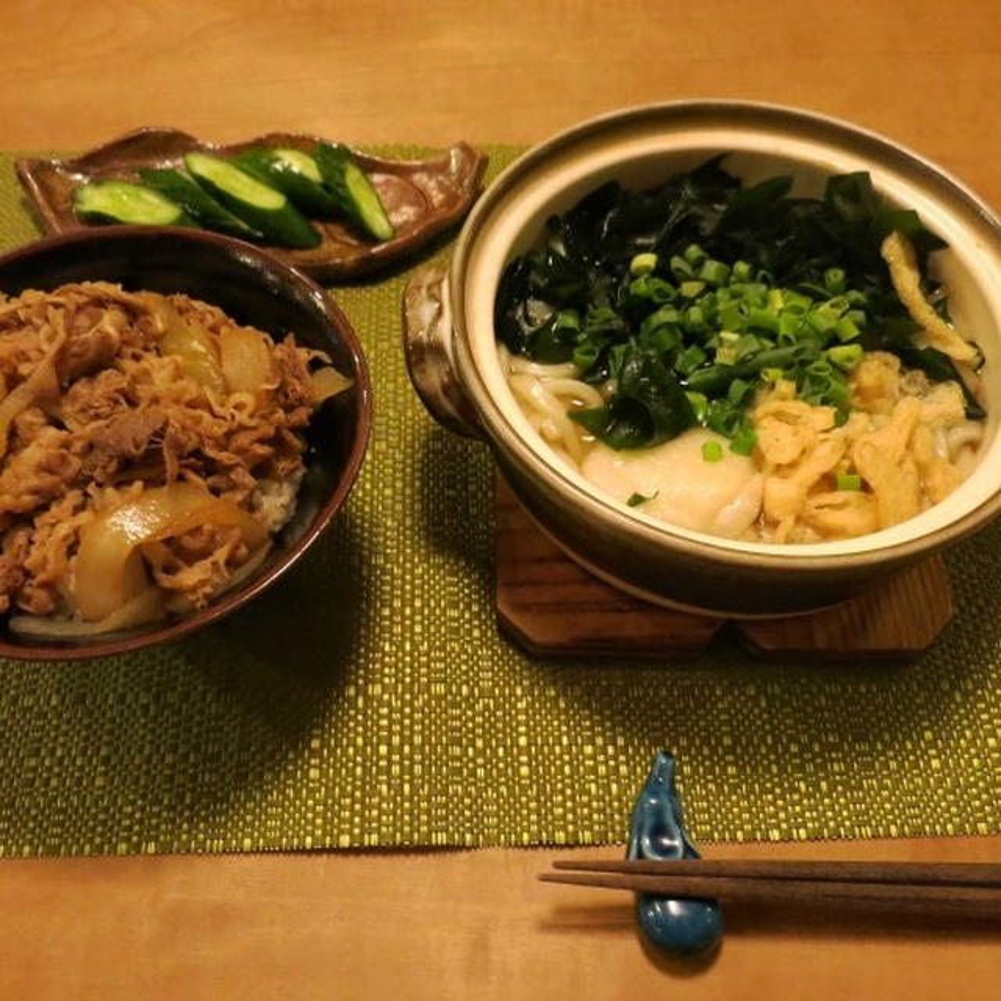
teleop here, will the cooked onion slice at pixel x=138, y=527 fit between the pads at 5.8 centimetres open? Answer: yes
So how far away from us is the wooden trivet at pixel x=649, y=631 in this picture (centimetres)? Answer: 44.8 centimetres
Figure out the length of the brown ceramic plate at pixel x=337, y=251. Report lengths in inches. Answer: 7.1 inches
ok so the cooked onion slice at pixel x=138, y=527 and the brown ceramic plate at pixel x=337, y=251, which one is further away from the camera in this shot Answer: the brown ceramic plate
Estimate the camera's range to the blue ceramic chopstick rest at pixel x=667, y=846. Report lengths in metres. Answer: 0.414 metres
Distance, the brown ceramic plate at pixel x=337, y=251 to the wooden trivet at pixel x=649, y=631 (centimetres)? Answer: 20.4 centimetres
